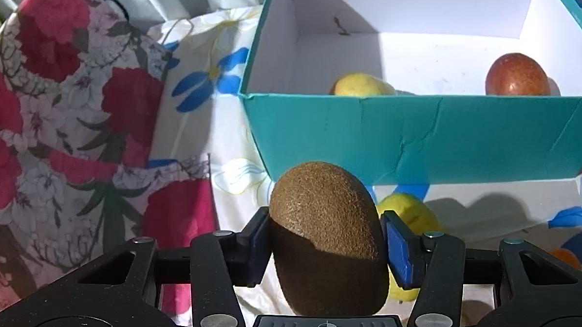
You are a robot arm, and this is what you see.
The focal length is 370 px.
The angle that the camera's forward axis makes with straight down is 34°.
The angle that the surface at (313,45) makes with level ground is 1°.
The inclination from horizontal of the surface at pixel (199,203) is 0°.
